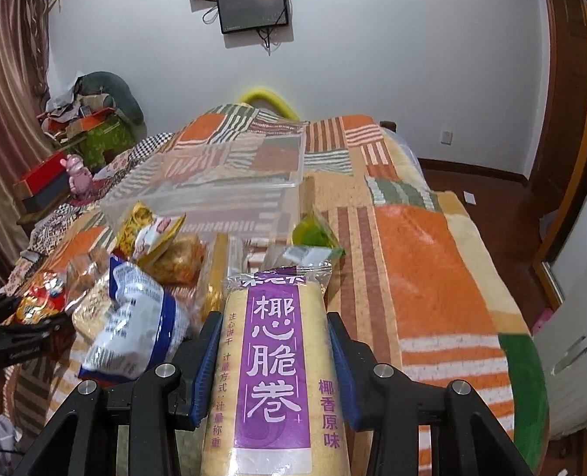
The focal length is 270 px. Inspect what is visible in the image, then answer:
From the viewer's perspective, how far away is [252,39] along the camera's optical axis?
4.174 ft

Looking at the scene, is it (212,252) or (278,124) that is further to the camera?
(278,124)

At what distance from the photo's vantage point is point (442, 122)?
4.903 feet

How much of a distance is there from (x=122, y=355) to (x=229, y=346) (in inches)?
3.41

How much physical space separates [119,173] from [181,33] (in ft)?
3.338

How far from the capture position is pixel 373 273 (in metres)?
0.245

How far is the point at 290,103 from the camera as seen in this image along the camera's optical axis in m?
1.547

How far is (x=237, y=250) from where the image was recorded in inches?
9.53

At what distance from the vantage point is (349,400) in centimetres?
6.9

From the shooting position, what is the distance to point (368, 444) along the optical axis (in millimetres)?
122

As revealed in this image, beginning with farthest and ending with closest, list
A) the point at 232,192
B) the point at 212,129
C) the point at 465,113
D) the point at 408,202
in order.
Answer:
the point at 465,113, the point at 212,129, the point at 408,202, the point at 232,192

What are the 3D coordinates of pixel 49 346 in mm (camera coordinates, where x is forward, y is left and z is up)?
(162, 233, -101)

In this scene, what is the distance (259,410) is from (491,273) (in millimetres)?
294

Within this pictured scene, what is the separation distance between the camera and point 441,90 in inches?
53.17

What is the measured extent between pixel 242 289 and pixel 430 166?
6.414ft

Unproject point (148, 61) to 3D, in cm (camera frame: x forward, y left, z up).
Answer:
(132.0, 92.8, 120.9)

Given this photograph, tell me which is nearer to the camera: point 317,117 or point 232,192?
point 232,192

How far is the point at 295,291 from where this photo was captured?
11.2 centimetres

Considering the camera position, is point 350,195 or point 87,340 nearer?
point 87,340

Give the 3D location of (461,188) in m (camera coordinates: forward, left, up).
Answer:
(1.517, -1.119, 0.344)

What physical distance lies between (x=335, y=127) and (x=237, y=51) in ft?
3.541

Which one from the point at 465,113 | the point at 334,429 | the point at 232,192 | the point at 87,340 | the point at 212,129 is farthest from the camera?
the point at 465,113

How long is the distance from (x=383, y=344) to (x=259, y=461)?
0.474ft
